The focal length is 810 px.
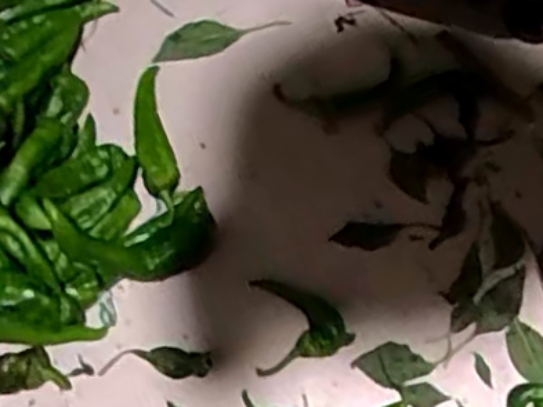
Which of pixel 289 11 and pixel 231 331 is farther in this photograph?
pixel 289 11

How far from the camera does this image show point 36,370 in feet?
1.734

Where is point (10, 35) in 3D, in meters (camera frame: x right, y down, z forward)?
(-0.189, -0.122, 0.592)

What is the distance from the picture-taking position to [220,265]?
1.801ft

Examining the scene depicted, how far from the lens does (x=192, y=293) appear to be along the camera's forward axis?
0.547 m

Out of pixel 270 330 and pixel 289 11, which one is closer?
pixel 270 330

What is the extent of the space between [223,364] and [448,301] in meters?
0.153

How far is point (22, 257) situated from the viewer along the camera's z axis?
50.9 centimetres

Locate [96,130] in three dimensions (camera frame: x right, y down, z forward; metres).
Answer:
(-0.128, -0.054, 0.599)

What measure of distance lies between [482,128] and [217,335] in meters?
0.236

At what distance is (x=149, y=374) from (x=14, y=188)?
0.146 meters

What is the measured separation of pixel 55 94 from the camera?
580 millimetres

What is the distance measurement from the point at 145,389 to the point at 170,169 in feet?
0.472

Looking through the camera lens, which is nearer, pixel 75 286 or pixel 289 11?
pixel 75 286

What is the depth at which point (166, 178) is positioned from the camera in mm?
553

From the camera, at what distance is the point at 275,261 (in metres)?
0.550

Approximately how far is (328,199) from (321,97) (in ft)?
0.254

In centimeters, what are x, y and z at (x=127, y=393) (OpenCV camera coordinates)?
(-9.0, 12.0, 53.3)

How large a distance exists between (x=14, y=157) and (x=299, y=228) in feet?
0.622

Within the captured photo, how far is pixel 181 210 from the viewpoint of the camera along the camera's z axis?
557 millimetres

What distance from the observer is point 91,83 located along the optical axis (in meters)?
0.601
